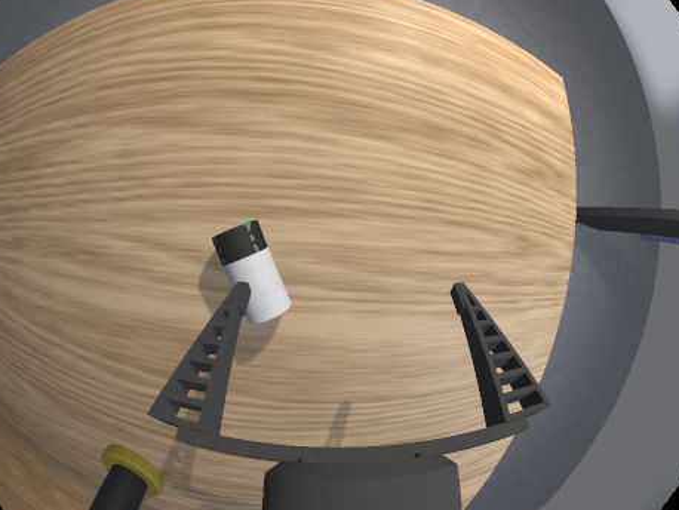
Q1. Work out which of the battery at x=254, y=269 and the spot at x=608, y=295 is closer to the camera.
A1. the battery at x=254, y=269

Q2. Work out which of the spot at x=571, y=344 and the spot at x=444, y=289 is closer to the camera.
A2. the spot at x=444, y=289

Q3. Work out which of the spot at x=572, y=187 and the spot at x=365, y=128 is closer to the camera.
A3. the spot at x=365, y=128

Q4. Distance of the spot at x=251, y=57 from camera < 0.12 meters?
A4. no

Q5. Range to the spot at x=83, y=154?
A5. approx. 0.140 meters

